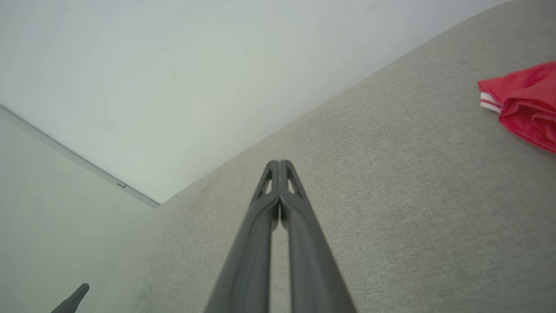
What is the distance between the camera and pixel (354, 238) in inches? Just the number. 8.2
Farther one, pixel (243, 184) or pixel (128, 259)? pixel (128, 259)
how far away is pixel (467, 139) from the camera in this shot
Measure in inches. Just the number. 7.9
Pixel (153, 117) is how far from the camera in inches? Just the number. 29.5
